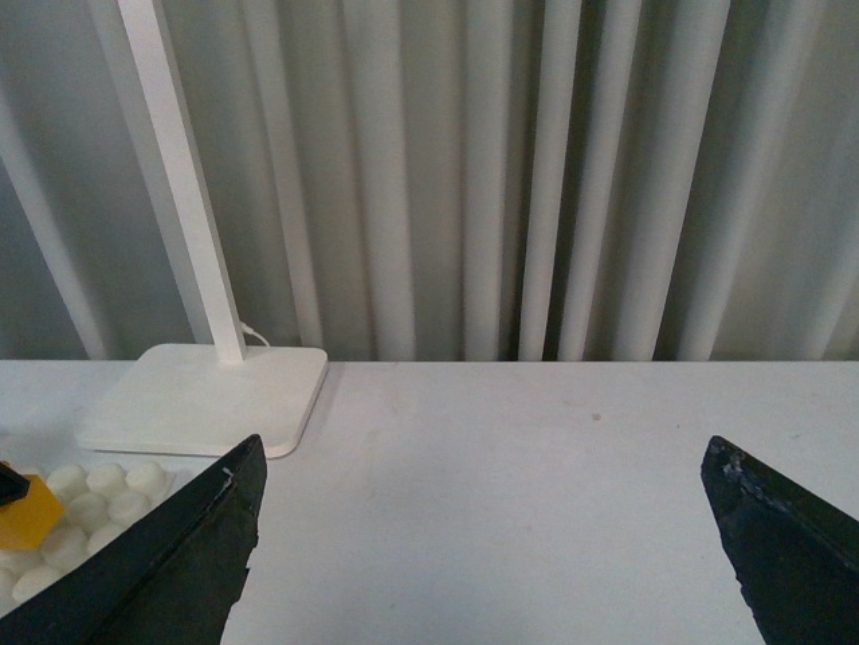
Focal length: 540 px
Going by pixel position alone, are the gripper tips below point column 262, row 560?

no

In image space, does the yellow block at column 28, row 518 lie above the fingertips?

no

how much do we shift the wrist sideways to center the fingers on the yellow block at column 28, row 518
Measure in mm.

left 268

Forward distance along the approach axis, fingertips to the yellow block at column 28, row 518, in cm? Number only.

15.8

